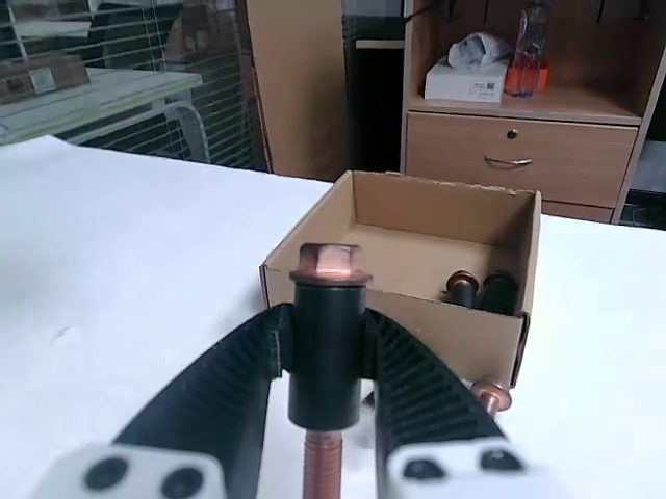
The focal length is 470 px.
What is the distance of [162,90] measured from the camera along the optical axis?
1037 mm

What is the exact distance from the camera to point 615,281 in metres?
0.344

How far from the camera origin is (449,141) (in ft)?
3.810

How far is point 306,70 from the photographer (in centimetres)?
134.1

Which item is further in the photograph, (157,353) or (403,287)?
(403,287)

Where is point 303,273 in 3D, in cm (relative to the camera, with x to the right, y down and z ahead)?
(-1.1, 0.7, 12.9)

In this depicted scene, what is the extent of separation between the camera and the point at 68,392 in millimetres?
266

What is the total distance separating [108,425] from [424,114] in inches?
41.18

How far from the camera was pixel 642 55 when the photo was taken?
3.453ft

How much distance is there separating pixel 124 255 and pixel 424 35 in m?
1.023

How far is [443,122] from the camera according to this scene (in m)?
1.138

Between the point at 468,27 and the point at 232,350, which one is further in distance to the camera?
the point at 468,27

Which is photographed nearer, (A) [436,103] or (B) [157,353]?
(B) [157,353]

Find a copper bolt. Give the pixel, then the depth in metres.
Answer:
(328, 261), 0.128 metres

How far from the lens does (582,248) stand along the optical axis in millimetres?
382

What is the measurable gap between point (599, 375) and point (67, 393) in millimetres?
302

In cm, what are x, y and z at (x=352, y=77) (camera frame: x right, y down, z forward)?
(3.2, -59.3, 161.5)

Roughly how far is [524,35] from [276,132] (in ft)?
2.142

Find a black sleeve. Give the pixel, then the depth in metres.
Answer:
[326,381], 0.128 metres
